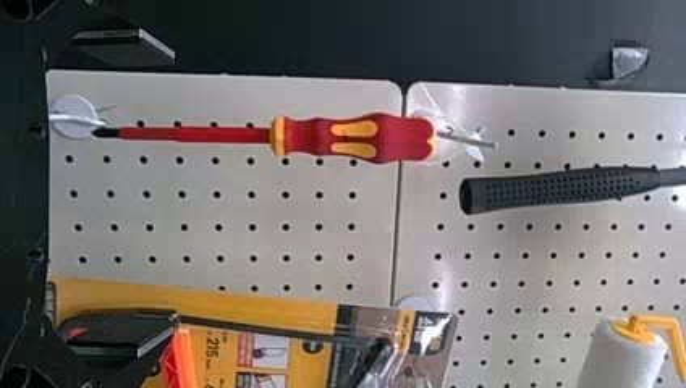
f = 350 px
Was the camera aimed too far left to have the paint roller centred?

yes

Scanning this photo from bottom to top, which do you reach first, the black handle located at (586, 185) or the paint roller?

the paint roller

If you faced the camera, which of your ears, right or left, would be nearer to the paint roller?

left

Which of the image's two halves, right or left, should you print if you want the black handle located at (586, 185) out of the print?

left

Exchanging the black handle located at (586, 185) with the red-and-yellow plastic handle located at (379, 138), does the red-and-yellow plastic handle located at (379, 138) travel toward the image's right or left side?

right

